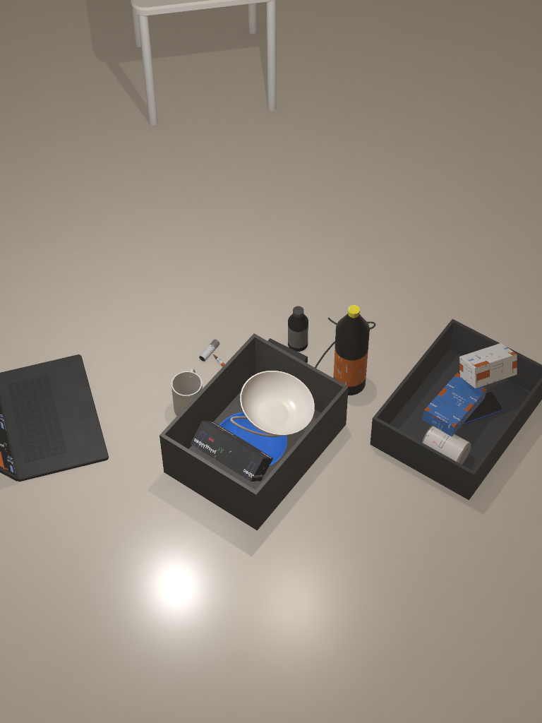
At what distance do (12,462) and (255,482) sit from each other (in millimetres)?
633

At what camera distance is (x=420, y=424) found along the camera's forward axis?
3.760 metres

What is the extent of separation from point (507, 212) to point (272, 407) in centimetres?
107.3

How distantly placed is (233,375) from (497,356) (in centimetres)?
69.0

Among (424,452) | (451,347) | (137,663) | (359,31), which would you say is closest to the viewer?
(137,663)

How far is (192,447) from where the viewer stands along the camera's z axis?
3.719 m

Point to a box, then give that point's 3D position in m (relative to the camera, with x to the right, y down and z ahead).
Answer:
(453, 405), at (0.472, 0.114, 3.667)

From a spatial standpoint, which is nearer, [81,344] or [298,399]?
[298,399]

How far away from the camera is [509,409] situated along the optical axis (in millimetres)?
3787

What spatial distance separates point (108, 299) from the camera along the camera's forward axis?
403.3cm

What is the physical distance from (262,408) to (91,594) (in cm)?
63.6

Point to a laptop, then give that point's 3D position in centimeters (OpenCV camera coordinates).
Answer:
[48, 420], at (-59.1, 15.7, 376.4)

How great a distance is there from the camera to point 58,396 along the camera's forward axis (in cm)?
381.2

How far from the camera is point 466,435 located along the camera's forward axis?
3.738 meters

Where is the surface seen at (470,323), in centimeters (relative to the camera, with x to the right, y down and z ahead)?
(55.9, -10.8, 397.3)

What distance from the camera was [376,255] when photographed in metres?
4.129

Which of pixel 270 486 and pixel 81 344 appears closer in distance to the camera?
pixel 270 486

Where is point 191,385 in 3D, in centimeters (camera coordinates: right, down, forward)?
(-21.2, 6.5, 378.1)

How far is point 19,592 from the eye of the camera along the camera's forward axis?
346.9 cm
